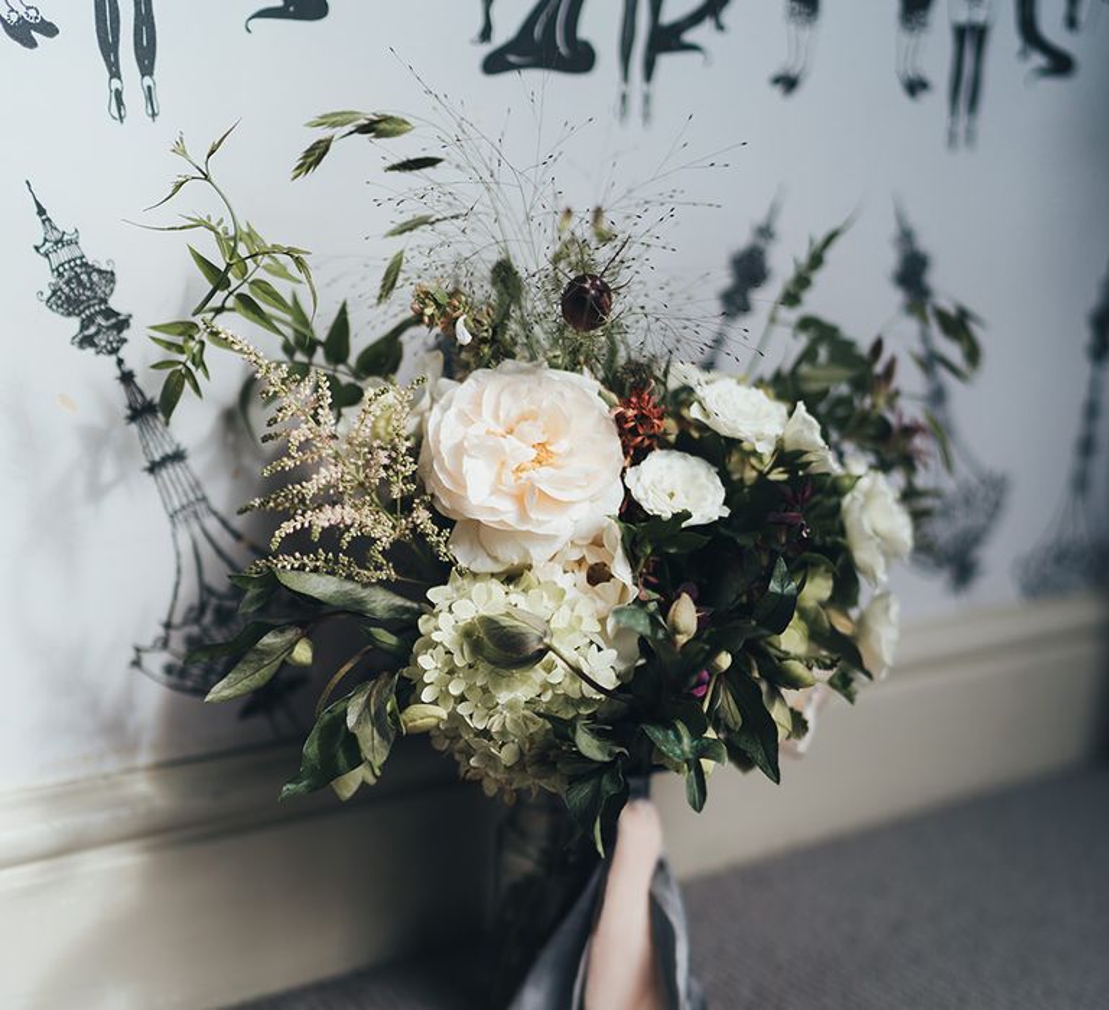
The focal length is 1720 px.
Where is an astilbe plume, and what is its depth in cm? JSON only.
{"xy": [340, 475], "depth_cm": 76.7}
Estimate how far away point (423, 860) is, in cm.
95.5
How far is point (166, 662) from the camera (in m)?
0.871
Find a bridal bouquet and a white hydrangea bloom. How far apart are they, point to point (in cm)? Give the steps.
Bridal bouquet: pixel (552, 498), depth ≈ 75.7 cm
White hydrangea bloom: pixel (514, 696), depth ≈ 75.1 cm
Offset across the image ≈ 8.8 cm
Depth offset = 75.7 − 75.1 = 0.6 cm
Straight-line distance = √(offset across the image² + depth offset²) = √(8.8² + 0.6²) = 8.8 cm
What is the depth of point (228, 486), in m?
0.866
